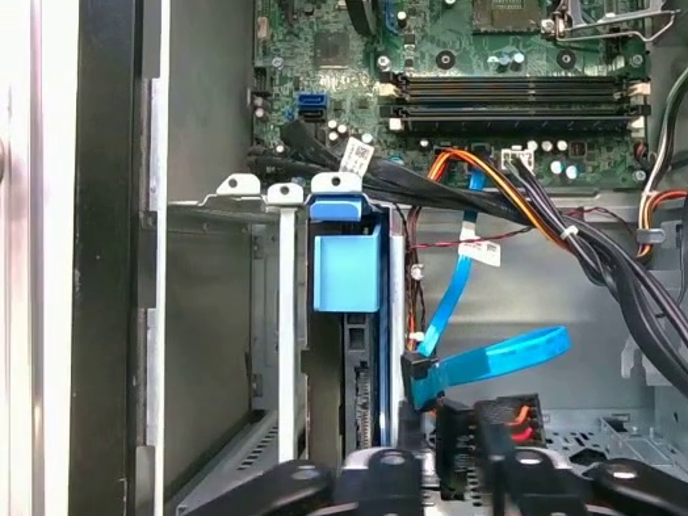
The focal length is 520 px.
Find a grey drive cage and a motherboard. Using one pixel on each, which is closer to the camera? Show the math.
Grey drive cage: pixel (282, 338), depth ≈ 18.2 cm
Motherboard: pixel (499, 21), depth ≈ 32.2 cm
Depths: 18.2 < 32.2
Answer: grey drive cage
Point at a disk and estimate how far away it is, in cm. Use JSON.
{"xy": [344, 277], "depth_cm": 17.9}
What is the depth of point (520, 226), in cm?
28.1
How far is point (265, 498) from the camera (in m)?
0.096
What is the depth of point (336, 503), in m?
0.102
